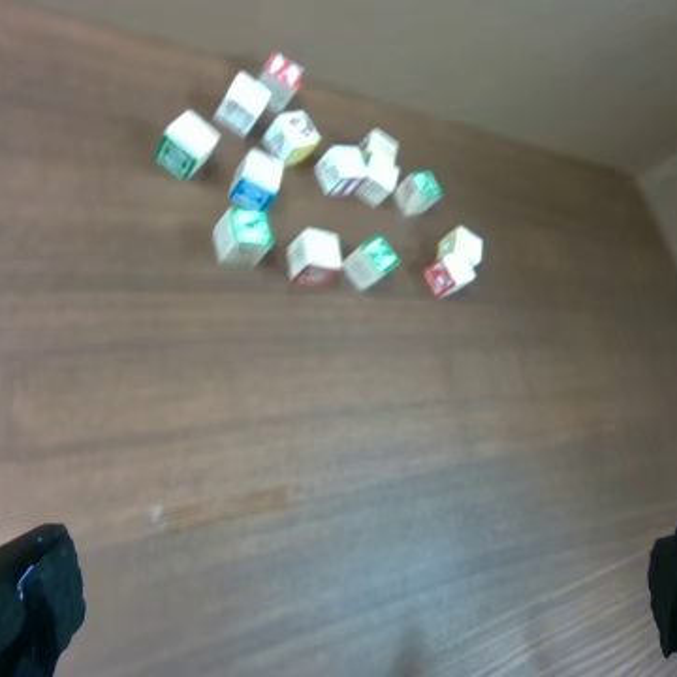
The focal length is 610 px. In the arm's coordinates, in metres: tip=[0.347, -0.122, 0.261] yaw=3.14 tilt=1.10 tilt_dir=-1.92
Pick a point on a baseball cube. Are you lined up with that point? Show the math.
Baseball cube: pixel (192, 138)
Spot straight below the gripper: (52, 649)
Gap right in the image ≈ 0.004 m
Gap up in the image ≈ 0.326 m
Image right, in the arm's axes = (cos(yaw), sin(yaw)) = (cos(3.14), sin(3.14)) = (-1.000, 0.002)
Image up, in the arm's axes = (-sin(yaw), cos(yaw)) = (-0.002, -1.000)
Move = gap right · image right + gap up · image up = 0.004 · (-1.000, 0.002) + 0.326 · (-0.002, -1.000) = (-0.005, -0.326) m
Goal = tip + move = (0.347, -0.122) + (-0.005, -0.326) = (0.342, -0.448) m
Distance to move = √((-0.005)² + (-0.326)²) = 0.326 m
Lined up (within 0.02 m)? 0.326 ≥ 0.02, so no
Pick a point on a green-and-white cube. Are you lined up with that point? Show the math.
Green-and-white cube: pixel (243, 236)
Spot straight below the gripper: (52, 649)
Gap right in the image ≈ 0.054 m
Gap up in the image ≈ 0.261 m
Image right, in the arm's axes = (cos(yaw), sin(yaw)) = (cos(3.14), sin(3.14)) = (-1.000, 0.002)
Image up, in the arm's axes = (-sin(yaw), cos(yaw)) = (-0.002, -1.000)
Move = gap right · image right + gap up · image up = 0.054 · (-1.000, 0.002) + 0.261 · (-0.002, -1.000) = (-0.055, -0.261) m
Goal = tip + move = (0.347, -0.122) + (-0.055, -0.261) = (0.292, -0.383) m
Distance to move = √((-0.055)² + (-0.261)²) = 0.267 m
Lined up (within 0.02 m)? 0.267 ≥ 0.02, so no
